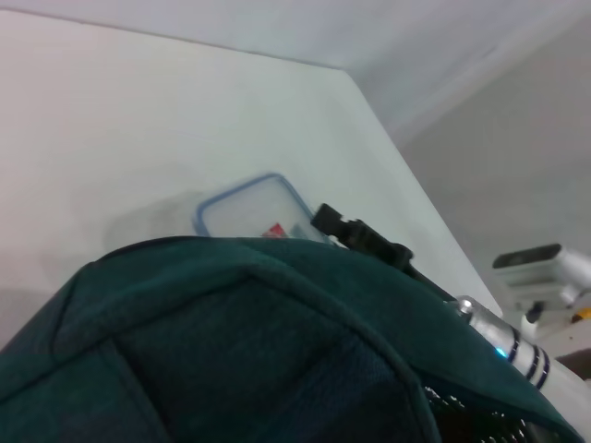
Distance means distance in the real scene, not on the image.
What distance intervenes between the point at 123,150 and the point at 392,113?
902 millimetres

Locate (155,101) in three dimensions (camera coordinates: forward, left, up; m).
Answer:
(0.473, 0.112, 0.103)

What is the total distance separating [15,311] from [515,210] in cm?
138.7

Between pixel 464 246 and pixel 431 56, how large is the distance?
2.351ft

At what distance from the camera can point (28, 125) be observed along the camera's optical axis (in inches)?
14.27

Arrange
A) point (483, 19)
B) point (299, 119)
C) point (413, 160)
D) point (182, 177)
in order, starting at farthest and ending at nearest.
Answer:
point (413, 160) → point (483, 19) → point (299, 119) → point (182, 177)

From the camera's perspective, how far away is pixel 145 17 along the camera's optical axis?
1.594 ft

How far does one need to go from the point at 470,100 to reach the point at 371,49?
0.74m

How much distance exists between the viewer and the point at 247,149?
543 millimetres

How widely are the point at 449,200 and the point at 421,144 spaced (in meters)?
0.17

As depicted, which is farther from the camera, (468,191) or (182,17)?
(468,191)

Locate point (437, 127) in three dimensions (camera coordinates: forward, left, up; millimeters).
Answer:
(1523, -398, 261)

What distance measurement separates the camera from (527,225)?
1.47 metres

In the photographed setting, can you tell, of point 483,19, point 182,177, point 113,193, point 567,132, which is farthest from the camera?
point 567,132

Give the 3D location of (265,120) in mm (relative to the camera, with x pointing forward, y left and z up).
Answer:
(597, 26, 110)

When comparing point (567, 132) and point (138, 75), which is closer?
point (138, 75)

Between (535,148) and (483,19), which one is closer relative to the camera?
(483,19)

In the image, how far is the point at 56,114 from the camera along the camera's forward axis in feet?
1.27

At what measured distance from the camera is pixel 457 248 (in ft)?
2.68

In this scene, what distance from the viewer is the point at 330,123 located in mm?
719

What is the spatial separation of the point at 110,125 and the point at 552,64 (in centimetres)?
123.6

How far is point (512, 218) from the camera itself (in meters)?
1.48

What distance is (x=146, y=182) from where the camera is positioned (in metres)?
0.42
